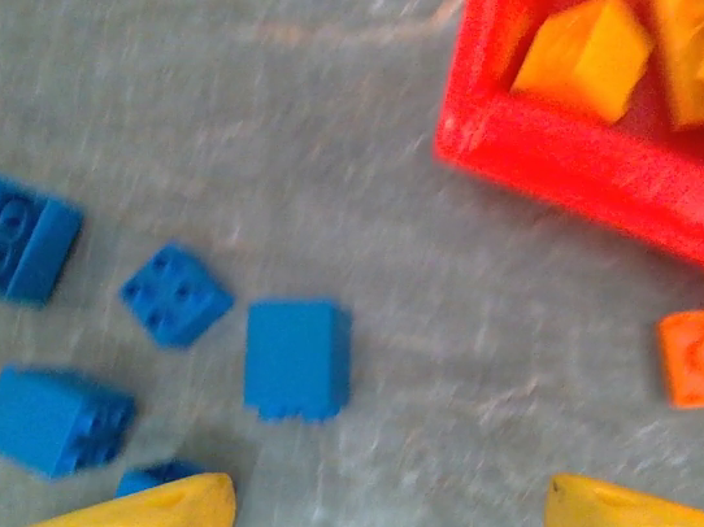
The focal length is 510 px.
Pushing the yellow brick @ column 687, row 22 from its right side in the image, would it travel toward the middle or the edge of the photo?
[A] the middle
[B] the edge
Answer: A
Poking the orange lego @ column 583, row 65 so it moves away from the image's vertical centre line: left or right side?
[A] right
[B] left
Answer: B
